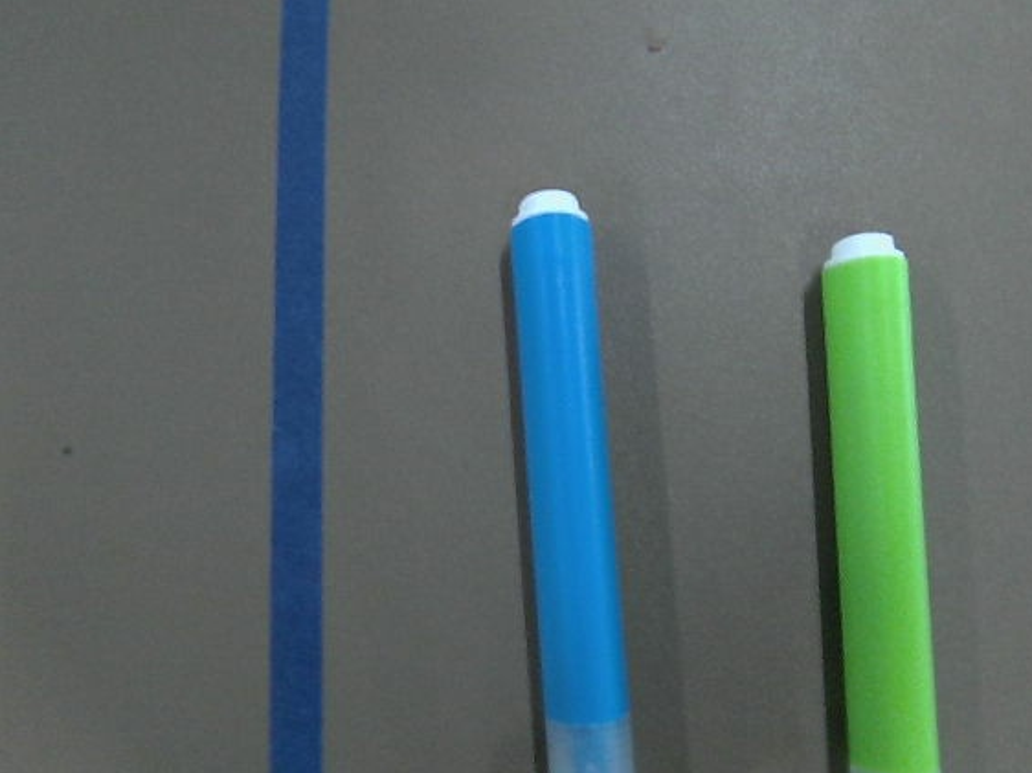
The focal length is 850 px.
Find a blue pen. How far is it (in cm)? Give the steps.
Location: (570, 491)
Opposite edges: (532, 516), (612, 510)
Span in pixels = √((612 - 532)² + (516 - 510)²) = 80 px
Physical span ≈ 1.5 cm
Depth = focal length × physical span / span in pixels = 850 × 1.5 / 80 = 15.9 cm
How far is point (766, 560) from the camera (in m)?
0.16
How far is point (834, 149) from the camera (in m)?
0.17
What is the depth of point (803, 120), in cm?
17.6
